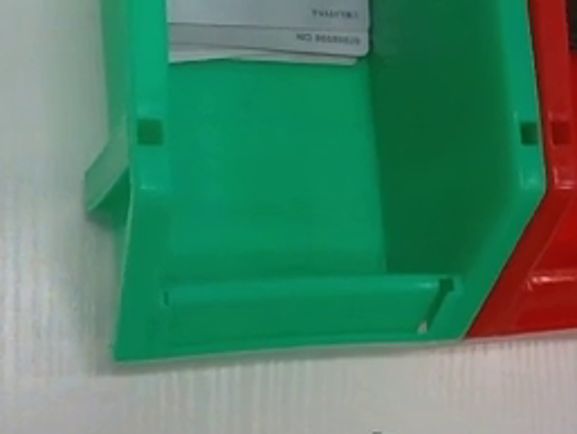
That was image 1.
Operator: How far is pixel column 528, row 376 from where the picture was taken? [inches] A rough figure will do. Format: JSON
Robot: {"estimate_in": 14}
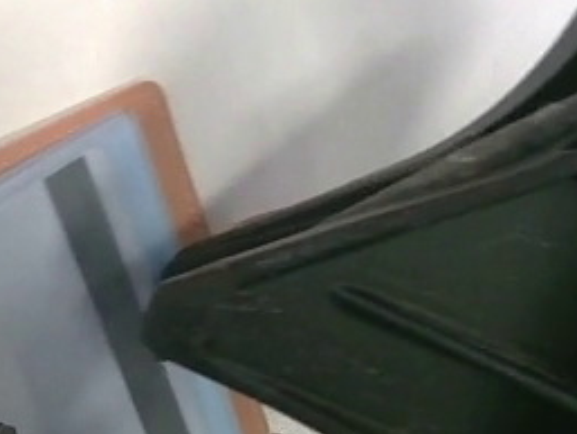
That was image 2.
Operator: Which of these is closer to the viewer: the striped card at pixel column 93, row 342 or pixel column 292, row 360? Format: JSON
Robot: {"estimate": "pixel column 292, row 360"}
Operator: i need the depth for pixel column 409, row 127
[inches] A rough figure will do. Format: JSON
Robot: {"estimate_in": 11}
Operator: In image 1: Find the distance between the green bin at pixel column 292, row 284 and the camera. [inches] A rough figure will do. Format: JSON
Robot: {"estimate_in": 10}
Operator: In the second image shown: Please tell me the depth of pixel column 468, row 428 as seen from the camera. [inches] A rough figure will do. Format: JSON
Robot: {"estimate_in": 6}
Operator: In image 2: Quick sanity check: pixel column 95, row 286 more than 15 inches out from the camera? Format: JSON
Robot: {"estimate": false}
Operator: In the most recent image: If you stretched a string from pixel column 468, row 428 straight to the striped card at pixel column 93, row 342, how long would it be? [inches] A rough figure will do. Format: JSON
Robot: {"estimate_in": 3}
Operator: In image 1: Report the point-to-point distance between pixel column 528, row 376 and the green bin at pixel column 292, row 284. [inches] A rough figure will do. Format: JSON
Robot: {"estimate_in": 5}
